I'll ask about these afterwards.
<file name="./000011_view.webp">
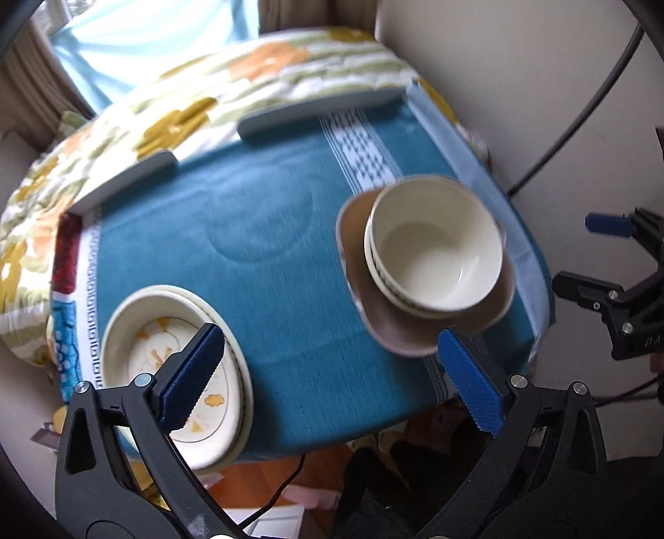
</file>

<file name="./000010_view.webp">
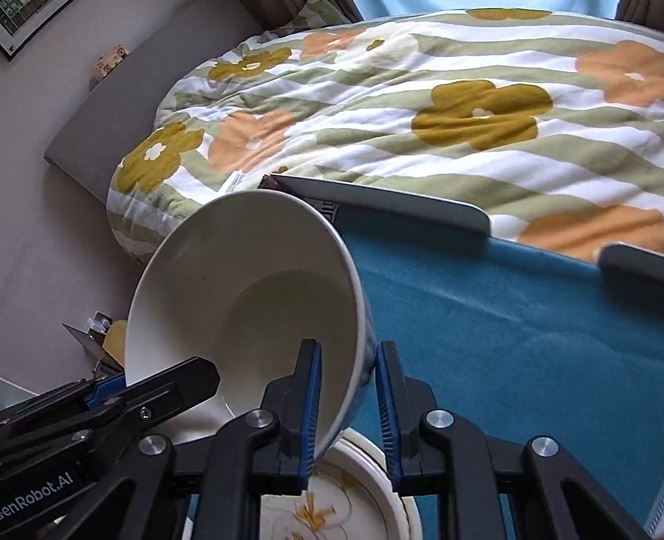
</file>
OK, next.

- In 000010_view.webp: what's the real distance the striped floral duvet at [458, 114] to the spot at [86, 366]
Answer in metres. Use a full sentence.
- Taking depth into account, the striped floral duvet at [458, 114] and the spot at [86, 366] are 1.613 metres apart.
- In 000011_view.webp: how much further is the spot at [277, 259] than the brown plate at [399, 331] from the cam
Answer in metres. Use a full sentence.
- Seen from the camera, the spot at [277, 259] lies further off than the brown plate at [399, 331] by about 0.083 metres.
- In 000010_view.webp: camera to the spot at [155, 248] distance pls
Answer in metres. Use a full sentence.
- The spot at [155, 248] appears at a camera distance of 0.924 metres.
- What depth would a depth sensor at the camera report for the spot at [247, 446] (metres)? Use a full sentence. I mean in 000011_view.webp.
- The spot at [247, 446] has a depth from the camera of 0.185 metres.
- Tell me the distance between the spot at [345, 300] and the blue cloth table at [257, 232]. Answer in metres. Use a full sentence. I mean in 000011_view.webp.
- The real-world distance between the spot at [345, 300] and the blue cloth table at [257, 232] is approximately 0.121 metres.
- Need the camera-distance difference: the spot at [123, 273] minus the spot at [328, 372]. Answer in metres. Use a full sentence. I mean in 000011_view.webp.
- The distance from the camera to the spot at [123, 273] exceeds that to the spot at [328, 372] by 0.036 metres.
